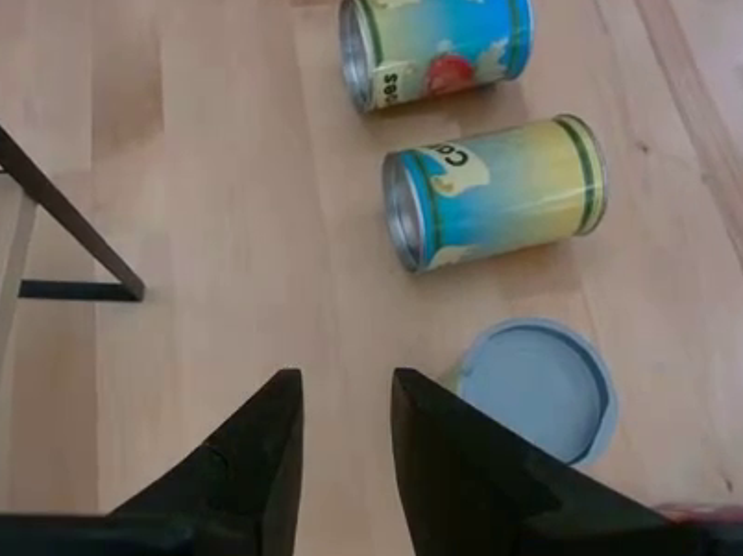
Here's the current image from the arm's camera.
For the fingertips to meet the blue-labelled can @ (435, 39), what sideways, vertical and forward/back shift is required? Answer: 7.2 cm to the right, 7.2 cm up, 26.8 cm forward
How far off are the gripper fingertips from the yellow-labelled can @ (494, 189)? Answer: 22.1 cm
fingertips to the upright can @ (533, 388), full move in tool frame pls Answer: 9.2 cm to the right, 7.0 cm down, 12.4 cm forward
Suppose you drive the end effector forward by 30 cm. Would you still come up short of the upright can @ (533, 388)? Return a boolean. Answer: false
